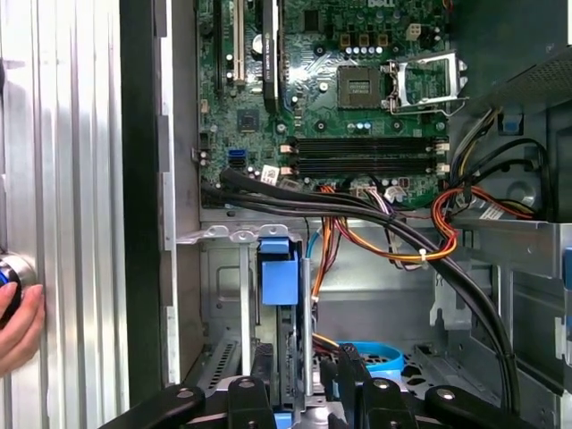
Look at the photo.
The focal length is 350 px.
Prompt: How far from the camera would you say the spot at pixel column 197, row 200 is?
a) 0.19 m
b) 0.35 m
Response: b) 0.35 m

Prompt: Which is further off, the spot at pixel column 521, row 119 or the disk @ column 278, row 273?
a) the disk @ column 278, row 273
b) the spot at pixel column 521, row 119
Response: b) the spot at pixel column 521, row 119

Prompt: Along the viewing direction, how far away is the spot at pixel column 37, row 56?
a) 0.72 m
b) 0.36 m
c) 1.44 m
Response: b) 0.36 m

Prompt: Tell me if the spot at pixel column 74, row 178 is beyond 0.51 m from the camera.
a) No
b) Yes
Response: a) No

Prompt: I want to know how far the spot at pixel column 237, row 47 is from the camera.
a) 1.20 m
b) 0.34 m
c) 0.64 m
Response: b) 0.34 m

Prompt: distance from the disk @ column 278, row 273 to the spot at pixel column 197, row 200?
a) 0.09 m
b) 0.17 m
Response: b) 0.17 m

